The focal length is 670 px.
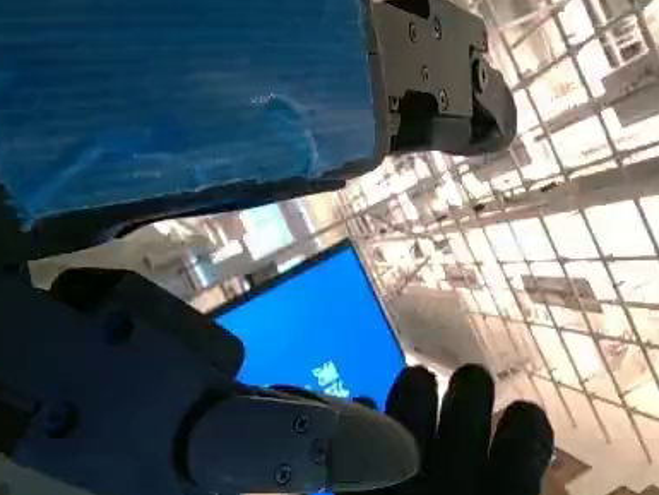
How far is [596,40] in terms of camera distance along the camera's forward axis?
10.998 ft

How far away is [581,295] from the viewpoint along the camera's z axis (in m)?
4.56

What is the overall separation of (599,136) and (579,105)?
0.21m

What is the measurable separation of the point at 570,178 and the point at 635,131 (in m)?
0.72

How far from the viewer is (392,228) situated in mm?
5887

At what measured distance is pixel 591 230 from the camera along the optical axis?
4.12m

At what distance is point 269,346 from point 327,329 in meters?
0.12

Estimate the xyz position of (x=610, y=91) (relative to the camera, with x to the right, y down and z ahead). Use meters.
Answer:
(1.461, -0.811, 3.415)

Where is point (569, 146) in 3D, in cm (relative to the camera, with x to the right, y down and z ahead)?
(144.1, -60.7, 395.9)

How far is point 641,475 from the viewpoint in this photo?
154.60 inches

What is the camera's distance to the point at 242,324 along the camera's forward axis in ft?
4.41

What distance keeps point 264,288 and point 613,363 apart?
3.89m

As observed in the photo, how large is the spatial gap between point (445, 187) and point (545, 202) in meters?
1.27

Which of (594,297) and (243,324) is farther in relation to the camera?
(594,297)

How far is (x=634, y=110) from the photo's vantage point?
3.31 m

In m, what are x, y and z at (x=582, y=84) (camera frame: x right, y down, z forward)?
(1.383, -0.888, 3.597)

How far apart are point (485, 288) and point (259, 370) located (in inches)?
180.00

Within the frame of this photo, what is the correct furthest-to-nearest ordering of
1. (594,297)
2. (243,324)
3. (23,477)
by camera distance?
1. (594,297)
2. (243,324)
3. (23,477)

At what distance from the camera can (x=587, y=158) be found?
385.0 cm

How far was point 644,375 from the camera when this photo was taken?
423.7 centimetres

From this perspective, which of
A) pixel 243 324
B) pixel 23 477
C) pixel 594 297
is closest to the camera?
pixel 23 477
